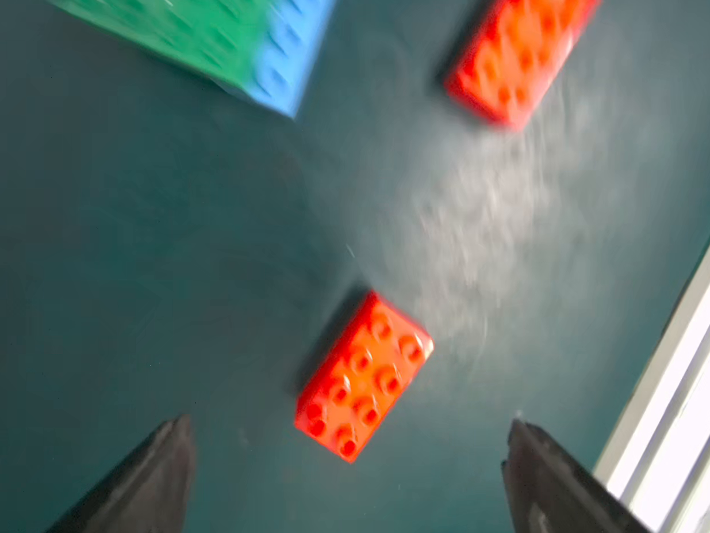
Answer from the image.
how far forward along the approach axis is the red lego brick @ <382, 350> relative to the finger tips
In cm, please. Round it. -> 7
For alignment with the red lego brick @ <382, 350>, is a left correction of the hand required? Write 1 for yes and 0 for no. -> 0
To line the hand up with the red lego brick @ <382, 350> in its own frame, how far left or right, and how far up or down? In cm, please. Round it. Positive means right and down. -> 1, 3
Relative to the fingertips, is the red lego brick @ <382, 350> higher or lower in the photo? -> higher
